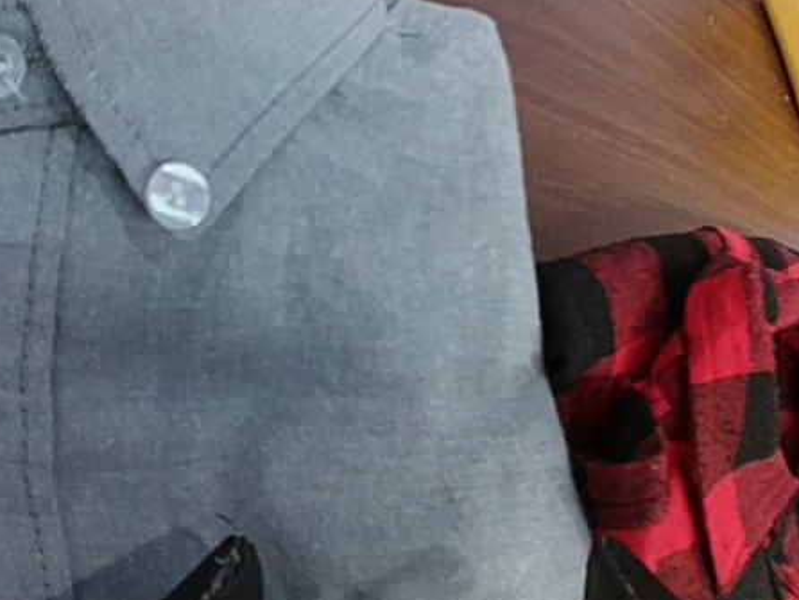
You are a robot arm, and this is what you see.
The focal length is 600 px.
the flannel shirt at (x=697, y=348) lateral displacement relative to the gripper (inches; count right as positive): 3
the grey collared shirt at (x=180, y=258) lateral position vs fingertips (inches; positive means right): -2
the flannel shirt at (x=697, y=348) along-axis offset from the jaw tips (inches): 3
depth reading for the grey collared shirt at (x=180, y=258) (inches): 4
